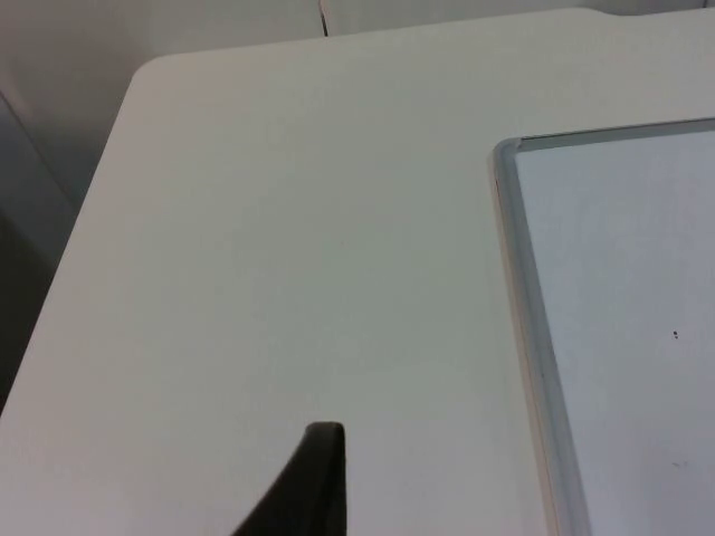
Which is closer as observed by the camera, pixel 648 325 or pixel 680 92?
pixel 648 325

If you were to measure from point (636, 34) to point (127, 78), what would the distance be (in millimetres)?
546

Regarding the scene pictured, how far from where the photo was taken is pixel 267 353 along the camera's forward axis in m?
0.464

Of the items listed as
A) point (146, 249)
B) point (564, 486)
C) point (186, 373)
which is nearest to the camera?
point (564, 486)

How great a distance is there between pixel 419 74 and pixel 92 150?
1.459 ft

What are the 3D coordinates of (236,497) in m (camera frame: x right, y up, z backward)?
(-0.072, -0.125, -0.397)

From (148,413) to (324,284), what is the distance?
0.149 m

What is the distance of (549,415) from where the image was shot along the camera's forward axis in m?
0.409

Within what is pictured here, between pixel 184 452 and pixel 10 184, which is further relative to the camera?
pixel 10 184

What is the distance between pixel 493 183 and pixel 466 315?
0.136 meters

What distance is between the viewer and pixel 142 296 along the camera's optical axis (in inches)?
20.25

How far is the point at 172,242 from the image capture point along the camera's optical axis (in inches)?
21.67

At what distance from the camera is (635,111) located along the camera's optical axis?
0.586m

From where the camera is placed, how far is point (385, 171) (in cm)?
57.7

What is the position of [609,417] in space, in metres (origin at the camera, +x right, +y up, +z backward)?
(0.144, -0.080, -0.403)

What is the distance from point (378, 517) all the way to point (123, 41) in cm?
60.1

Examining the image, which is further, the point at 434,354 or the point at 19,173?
the point at 19,173

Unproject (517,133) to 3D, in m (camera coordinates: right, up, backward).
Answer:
(0.133, 0.126, -0.587)

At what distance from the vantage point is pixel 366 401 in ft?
1.413

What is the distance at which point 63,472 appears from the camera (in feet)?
1.382

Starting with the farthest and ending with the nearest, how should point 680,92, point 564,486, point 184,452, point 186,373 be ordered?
point 680,92
point 186,373
point 184,452
point 564,486

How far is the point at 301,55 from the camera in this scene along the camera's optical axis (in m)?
0.720

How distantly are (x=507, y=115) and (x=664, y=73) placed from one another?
0.146m
